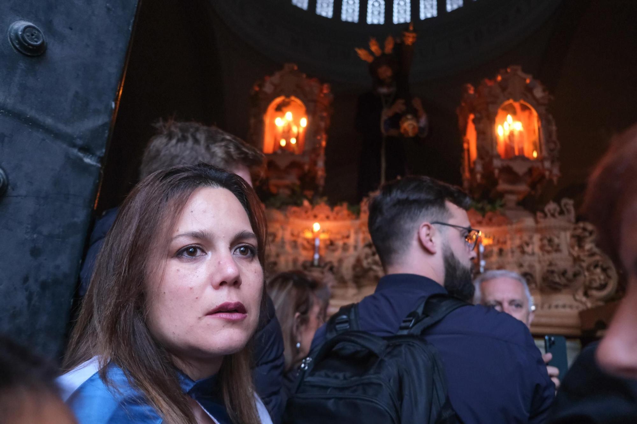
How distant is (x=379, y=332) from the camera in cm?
163

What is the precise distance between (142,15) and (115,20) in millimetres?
2236

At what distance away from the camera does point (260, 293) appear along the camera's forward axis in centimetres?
123

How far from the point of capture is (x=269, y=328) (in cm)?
187

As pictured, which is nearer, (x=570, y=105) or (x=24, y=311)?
(x=24, y=311)

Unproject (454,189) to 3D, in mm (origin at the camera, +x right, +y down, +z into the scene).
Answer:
(545, -89, 2156)

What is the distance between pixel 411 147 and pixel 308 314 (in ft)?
25.7

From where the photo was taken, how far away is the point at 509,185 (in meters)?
6.24

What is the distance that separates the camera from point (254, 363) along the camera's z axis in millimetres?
1455

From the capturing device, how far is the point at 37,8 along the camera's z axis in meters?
1.32

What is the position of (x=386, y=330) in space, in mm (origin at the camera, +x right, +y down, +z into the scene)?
(206, 359, 1622)

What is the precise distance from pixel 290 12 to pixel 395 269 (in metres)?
9.33

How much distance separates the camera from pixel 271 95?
697cm

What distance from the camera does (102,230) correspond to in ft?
5.36

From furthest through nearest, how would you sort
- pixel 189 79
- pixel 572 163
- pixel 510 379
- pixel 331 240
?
pixel 572 163
pixel 189 79
pixel 331 240
pixel 510 379

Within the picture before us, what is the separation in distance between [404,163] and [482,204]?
2.10 metres

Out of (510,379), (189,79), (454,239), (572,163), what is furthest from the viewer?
(572,163)

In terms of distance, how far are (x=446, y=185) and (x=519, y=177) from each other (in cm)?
452

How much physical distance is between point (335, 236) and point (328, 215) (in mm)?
252

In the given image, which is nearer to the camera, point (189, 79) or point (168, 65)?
point (168, 65)

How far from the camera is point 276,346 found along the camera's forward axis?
195cm

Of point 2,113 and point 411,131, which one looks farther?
point 411,131

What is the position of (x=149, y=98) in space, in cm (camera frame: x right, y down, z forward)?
(-146, -97, 463)
